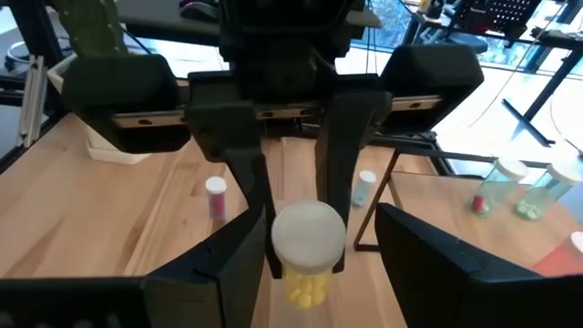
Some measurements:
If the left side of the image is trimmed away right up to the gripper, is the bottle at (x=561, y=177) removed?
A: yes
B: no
B: no

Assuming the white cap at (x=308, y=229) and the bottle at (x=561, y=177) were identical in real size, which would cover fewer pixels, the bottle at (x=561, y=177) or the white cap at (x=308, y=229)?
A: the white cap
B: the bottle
B: the bottle

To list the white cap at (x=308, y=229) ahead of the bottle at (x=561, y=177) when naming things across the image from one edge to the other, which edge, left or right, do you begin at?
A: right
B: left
B: left

